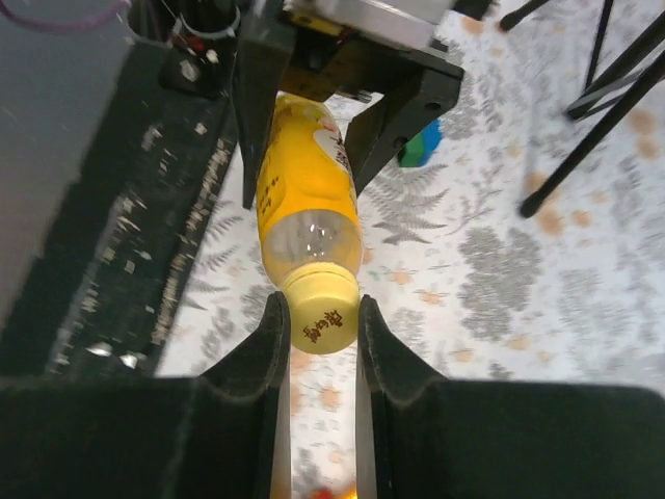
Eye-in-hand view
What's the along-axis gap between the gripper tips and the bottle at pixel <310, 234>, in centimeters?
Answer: 3 cm
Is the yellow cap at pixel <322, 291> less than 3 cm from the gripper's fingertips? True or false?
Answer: True
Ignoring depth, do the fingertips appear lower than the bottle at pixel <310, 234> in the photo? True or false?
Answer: True
